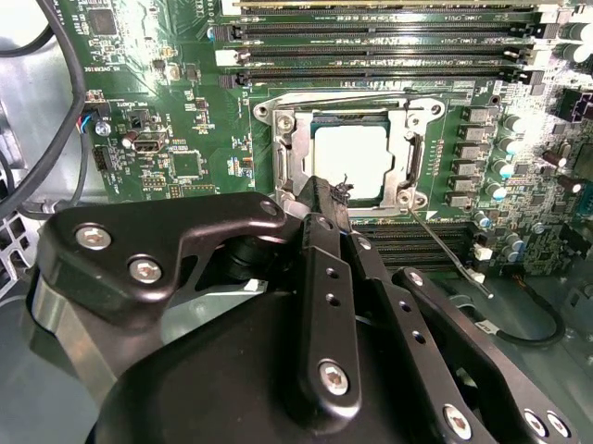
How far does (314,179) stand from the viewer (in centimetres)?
16.8

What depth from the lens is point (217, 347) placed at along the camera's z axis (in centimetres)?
6.7

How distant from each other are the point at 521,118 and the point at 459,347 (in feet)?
0.508

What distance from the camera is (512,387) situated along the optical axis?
3.26 inches

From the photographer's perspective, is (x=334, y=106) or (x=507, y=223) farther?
(x=507, y=223)

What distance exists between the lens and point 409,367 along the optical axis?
75 millimetres

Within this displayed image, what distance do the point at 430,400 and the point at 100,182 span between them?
22.8 centimetres

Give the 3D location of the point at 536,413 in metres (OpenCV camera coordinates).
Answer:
(0.052, 0.042, 0.078)

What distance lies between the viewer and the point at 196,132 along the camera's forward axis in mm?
202

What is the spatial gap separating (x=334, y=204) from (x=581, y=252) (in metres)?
0.180

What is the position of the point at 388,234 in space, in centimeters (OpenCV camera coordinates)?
(6.1, 0.9, 23.7)

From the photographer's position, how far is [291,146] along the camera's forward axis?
0.202 meters

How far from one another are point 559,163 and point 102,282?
23.3 centimetres

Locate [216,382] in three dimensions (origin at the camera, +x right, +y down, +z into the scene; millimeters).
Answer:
(-13, 27, 61)

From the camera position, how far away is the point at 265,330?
0.076m

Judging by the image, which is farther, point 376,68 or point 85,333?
point 376,68

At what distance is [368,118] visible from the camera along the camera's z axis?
0.196 meters

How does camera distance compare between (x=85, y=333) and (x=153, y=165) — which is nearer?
(x=85, y=333)

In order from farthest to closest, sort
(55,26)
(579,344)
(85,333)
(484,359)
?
(579,344)
(55,26)
(484,359)
(85,333)

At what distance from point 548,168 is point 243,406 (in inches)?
9.15

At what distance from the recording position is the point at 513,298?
0.796ft

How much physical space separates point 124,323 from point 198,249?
2.8 cm

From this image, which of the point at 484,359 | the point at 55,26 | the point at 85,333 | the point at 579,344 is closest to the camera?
the point at 85,333
